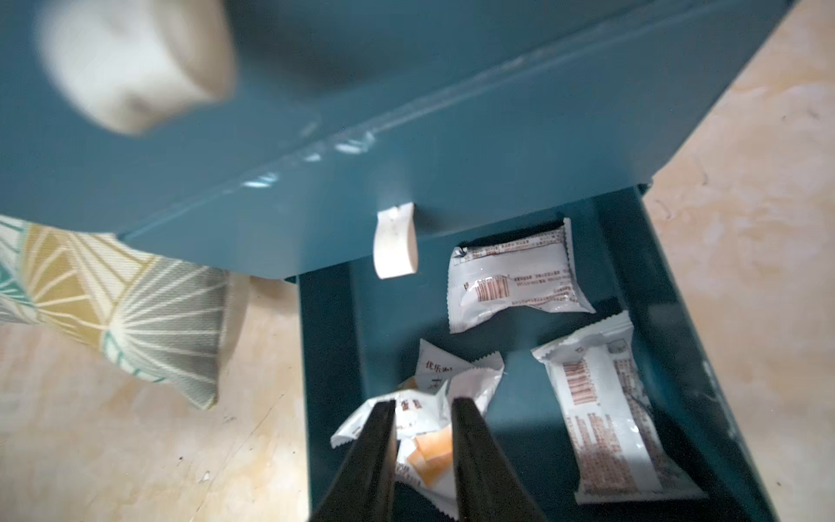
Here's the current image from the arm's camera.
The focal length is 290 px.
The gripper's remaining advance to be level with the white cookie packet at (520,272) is 9.7 cm.
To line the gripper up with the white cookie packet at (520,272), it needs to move 6.1 cm right.
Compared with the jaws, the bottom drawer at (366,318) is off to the left.
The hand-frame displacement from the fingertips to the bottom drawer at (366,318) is 4.3 cm left, 5.3 cm down and 12.0 cm forward.
